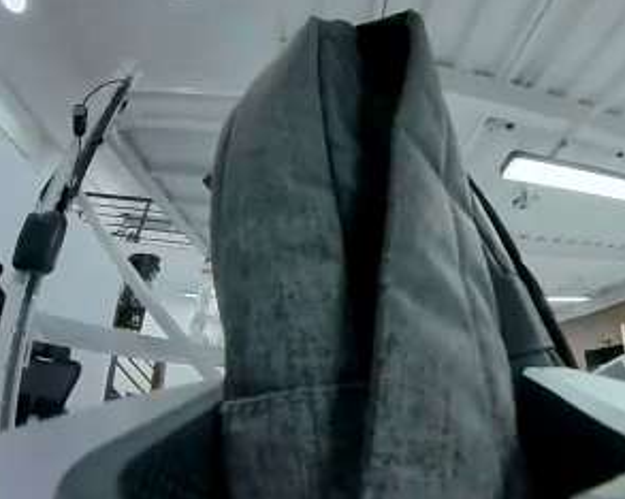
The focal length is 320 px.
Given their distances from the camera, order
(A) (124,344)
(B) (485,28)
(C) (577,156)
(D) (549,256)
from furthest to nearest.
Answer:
(D) (549,256)
(C) (577,156)
(B) (485,28)
(A) (124,344)

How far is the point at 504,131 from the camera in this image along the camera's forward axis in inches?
59.57

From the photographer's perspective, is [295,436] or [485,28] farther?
[485,28]

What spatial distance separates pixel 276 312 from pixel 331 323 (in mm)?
15

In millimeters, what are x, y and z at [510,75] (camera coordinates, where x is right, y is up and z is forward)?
(934, 860, 1238)

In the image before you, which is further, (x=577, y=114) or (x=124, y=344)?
(x=577, y=114)

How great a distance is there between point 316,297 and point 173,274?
11.891 feet

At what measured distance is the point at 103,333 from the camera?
43.8 centimetres

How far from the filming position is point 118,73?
55.8 centimetres

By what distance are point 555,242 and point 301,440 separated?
134.80 inches

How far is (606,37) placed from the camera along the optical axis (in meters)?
0.888

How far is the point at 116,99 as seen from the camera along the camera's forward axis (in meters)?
0.536

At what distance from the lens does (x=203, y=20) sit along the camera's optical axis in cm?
128.9

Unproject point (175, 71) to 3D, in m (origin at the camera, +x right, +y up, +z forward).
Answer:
(-0.765, 0.925, 1.585)

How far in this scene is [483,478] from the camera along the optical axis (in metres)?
0.065

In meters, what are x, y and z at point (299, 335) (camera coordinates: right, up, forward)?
(-0.004, -0.023, 0.087)

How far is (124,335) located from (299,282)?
453 mm

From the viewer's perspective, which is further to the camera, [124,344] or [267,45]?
[267,45]

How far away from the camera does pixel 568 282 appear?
10.547ft

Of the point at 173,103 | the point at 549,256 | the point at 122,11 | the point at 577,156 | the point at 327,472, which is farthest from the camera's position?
the point at 549,256

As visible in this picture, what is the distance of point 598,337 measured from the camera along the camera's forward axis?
10.207 feet

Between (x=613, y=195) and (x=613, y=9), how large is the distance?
1114 millimetres

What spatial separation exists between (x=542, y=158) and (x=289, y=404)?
5.746 ft
